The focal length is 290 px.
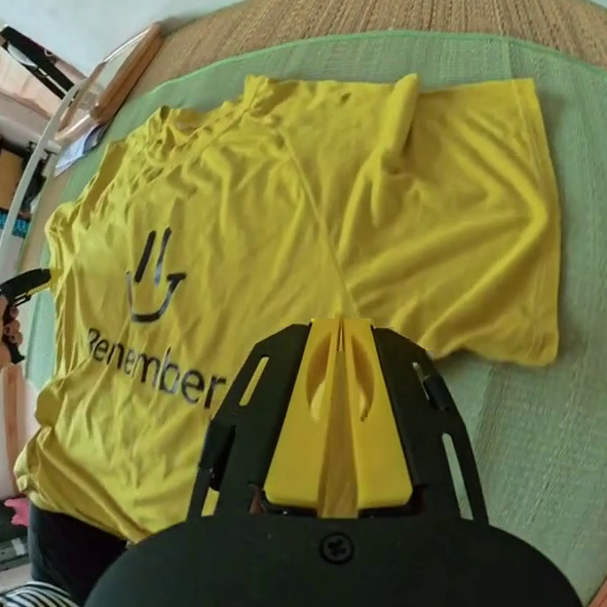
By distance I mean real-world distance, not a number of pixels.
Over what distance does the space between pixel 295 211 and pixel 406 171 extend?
113 mm

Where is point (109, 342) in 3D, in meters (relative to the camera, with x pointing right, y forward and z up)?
(-0.294, 0.379, -0.053)

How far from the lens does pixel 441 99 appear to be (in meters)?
0.234

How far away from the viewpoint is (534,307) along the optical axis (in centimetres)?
17.6

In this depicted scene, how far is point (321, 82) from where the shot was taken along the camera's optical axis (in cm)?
29.9

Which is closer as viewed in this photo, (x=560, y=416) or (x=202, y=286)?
(x=560, y=416)

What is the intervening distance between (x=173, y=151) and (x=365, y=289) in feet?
1.227

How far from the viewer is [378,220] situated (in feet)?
0.791

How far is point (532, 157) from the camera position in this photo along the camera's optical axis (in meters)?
0.188

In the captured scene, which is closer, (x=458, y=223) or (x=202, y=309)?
(x=458, y=223)

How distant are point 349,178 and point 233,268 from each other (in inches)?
5.82

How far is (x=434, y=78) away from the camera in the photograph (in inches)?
9.48

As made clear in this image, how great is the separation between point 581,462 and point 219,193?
18.01 inches

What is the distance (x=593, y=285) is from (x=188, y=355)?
394 mm

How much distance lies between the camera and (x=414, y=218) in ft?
0.750

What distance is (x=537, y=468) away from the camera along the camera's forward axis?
0.505 feet

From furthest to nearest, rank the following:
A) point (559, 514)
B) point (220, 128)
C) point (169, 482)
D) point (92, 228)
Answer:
point (92, 228), point (220, 128), point (169, 482), point (559, 514)

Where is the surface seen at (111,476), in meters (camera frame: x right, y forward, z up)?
(-0.286, 0.319, -0.238)

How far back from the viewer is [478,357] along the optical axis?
0.193 metres

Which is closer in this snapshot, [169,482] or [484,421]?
[484,421]

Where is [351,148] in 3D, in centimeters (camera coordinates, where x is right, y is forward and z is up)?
(4.5, 26.5, 15.7)

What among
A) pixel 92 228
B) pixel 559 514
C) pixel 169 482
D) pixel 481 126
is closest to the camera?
pixel 559 514

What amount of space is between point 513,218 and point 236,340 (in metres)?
0.276
